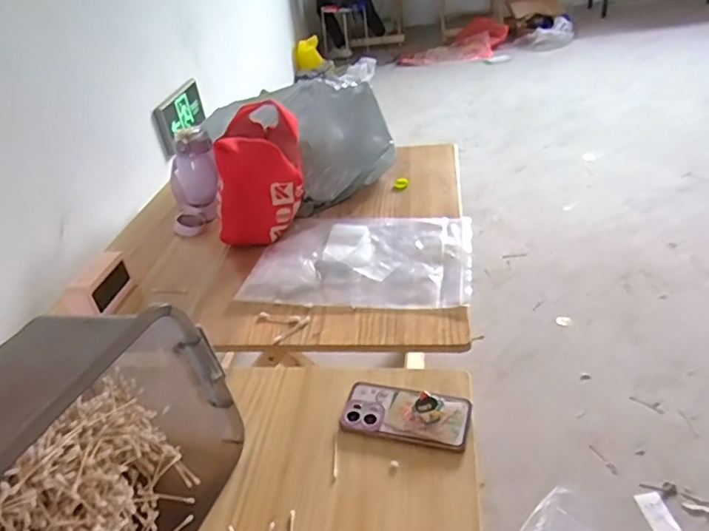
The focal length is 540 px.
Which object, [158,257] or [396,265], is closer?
[396,265]

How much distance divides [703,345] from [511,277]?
1.978 ft

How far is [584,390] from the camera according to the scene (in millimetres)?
1387

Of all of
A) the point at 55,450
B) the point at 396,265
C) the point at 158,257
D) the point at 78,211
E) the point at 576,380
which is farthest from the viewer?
the point at 576,380

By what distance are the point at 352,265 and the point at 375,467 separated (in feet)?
1.430

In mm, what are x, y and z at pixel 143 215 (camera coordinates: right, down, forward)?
(-505, -119, 1285)

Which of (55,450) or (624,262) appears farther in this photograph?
(624,262)

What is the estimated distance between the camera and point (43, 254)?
1.165m

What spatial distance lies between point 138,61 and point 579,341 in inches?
61.04

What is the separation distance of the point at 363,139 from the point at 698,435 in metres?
1.068

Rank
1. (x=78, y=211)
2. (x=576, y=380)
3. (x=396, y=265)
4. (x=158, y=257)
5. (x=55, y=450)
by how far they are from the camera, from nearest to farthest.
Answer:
(x=55, y=450) < (x=396, y=265) < (x=158, y=257) < (x=78, y=211) < (x=576, y=380)

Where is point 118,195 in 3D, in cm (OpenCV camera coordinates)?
(-62.6, -18.6, 142.8)

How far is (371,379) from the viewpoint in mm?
762

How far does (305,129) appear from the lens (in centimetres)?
130.9

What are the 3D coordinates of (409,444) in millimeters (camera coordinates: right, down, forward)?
(69, 222, 669)

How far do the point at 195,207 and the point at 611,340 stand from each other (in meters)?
1.210

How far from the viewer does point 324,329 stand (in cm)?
87.2

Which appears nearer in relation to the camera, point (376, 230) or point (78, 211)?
point (376, 230)

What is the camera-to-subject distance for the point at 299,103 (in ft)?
4.251

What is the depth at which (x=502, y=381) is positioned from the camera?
56.78 inches

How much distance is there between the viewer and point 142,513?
0.619m

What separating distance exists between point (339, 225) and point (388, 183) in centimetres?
24.9

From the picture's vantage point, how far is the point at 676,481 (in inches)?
46.10
